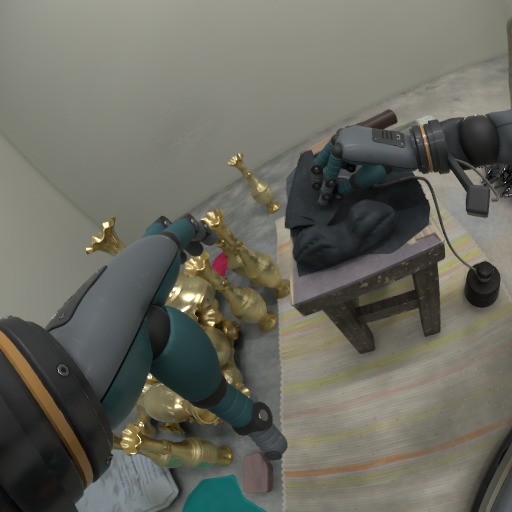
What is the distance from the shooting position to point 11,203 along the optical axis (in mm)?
1138

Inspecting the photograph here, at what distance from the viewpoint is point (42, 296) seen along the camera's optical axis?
1.182m

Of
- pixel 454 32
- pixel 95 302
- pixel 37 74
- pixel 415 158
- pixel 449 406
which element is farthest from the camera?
pixel 37 74

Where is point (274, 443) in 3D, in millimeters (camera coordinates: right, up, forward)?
(10, -102, 119)

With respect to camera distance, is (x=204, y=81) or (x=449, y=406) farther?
(x=204, y=81)

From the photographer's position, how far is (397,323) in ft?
1.642

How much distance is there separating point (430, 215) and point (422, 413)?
0.360m

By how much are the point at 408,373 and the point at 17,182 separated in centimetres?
214.7

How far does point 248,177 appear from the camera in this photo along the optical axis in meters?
0.953

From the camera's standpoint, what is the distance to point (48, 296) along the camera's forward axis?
1218 mm

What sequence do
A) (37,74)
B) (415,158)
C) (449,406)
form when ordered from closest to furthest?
(415,158), (449,406), (37,74)

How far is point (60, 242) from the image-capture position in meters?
1.413

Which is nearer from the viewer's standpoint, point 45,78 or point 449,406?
point 449,406

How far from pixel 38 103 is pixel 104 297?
1.844 metres

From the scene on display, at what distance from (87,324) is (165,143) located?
1483 mm

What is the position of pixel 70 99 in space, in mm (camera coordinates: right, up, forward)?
(-1056, 891, 1065)

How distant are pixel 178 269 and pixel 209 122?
134.6 cm

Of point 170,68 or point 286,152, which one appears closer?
point 170,68

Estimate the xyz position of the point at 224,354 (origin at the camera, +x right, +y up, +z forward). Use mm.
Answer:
(-74, -232, 593)

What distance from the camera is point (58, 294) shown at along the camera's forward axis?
1.283 m

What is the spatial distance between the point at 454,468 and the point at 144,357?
20.65 inches

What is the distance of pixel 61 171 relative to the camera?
1390 millimetres

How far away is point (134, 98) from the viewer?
1124 mm
